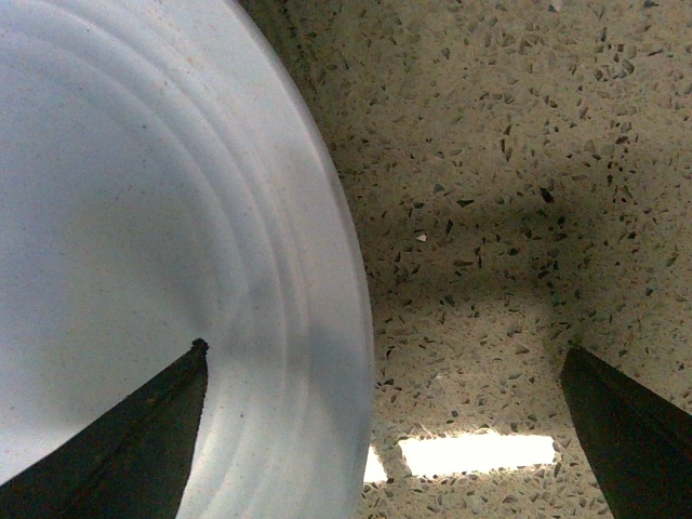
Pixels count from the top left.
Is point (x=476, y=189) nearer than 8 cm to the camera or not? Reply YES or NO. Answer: NO
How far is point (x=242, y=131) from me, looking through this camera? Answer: It's 9.0 cm away.
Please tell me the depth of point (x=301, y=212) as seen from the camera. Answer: It's about 8.6 cm away.
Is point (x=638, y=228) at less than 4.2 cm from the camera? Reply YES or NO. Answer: NO
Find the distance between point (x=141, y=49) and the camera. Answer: It's about 9.4 cm away.
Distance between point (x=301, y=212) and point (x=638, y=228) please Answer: That's roughly 8.4 cm.
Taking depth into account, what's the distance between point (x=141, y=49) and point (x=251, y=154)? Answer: The distance is about 3.5 cm.
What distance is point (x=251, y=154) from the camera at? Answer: 9.2 cm.
